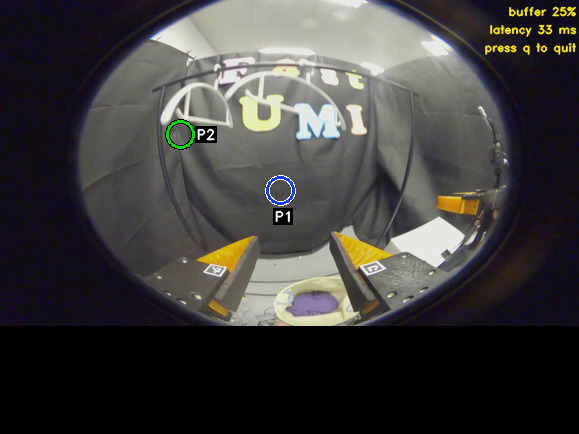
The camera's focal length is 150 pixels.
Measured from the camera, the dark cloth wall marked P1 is 99.6 cm away.
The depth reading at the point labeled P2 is 77.9 cm.
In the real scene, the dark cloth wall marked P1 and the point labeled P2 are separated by 86.4 cm, point to point.
